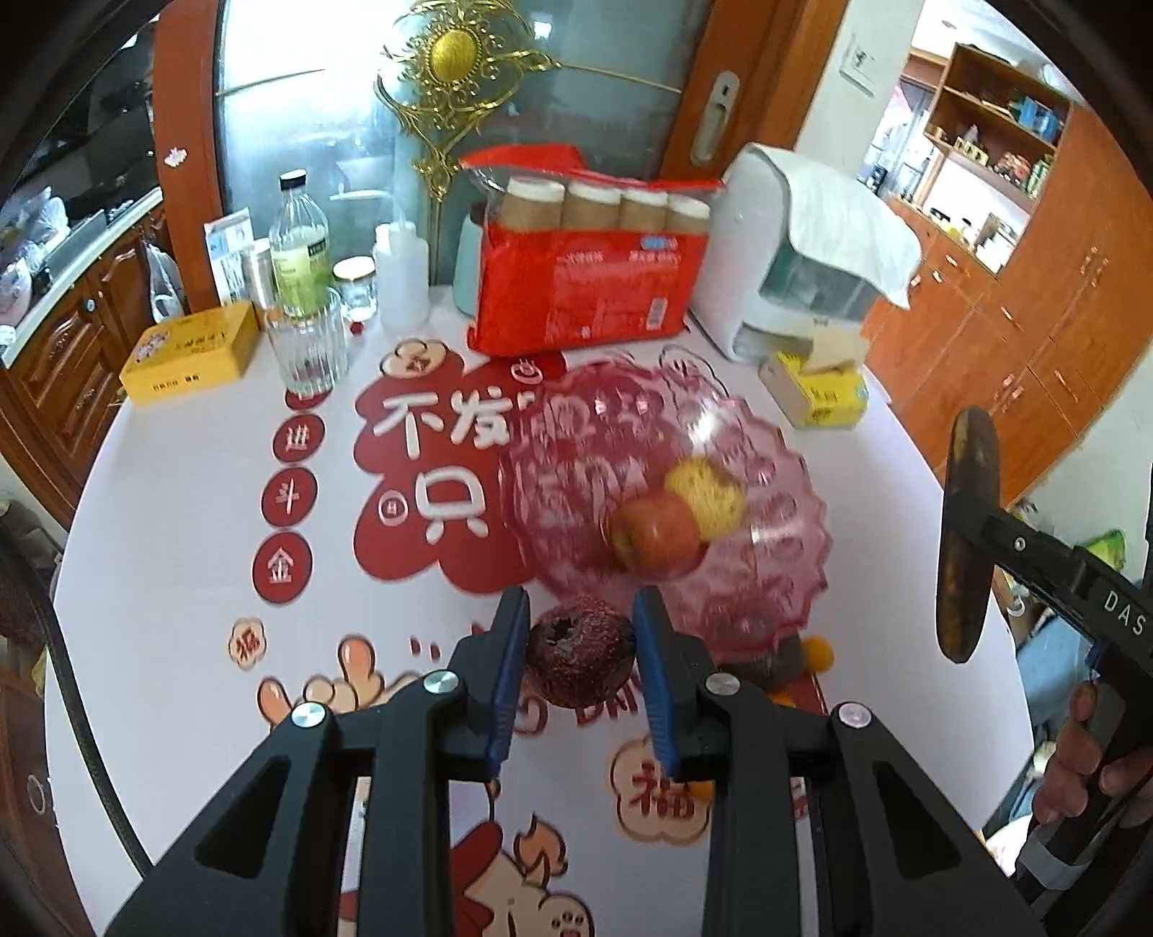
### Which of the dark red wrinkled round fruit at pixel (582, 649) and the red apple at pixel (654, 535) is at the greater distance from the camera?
the red apple

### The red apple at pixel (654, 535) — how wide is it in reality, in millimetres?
65 millimetres

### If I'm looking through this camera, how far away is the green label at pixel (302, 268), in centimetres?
38.0 centimetres

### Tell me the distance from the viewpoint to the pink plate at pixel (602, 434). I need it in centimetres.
40.0 centimetres

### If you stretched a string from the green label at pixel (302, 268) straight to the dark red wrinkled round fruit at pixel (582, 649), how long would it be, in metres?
0.500 metres

